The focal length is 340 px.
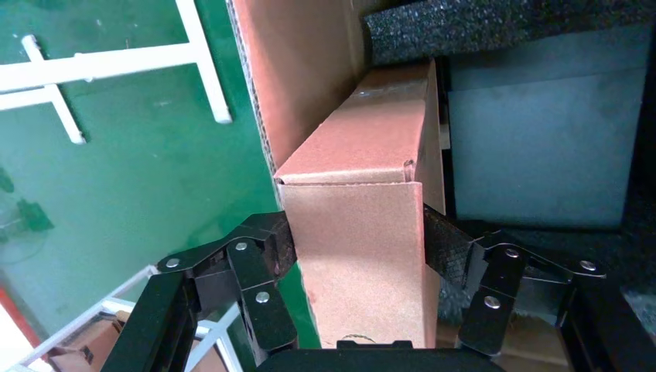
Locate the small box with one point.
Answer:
(363, 154)

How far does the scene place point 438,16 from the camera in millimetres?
238

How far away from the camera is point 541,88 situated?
32.6 cm

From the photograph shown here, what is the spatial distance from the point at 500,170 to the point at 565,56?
0.126 metres

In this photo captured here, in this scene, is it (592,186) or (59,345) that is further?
(59,345)

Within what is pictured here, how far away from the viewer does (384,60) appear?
275 millimetres

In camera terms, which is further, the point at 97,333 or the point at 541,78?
the point at 97,333

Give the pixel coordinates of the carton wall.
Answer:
[298, 69]

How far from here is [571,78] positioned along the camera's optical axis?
312 mm

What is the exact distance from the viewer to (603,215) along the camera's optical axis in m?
0.357

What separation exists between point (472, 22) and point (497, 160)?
0.618ft

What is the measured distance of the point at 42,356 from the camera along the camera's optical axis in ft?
3.978

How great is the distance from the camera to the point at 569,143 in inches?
13.35

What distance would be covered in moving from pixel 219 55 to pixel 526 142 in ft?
2.947

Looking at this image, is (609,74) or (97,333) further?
(97,333)

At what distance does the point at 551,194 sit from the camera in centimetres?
36.8

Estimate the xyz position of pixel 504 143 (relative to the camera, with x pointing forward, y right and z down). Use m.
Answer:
(0.363, 0.191, -0.050)

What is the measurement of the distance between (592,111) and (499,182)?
0.358 ft

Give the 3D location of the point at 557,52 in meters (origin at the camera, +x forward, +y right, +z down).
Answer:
(0.306, 0.209, -0.126)
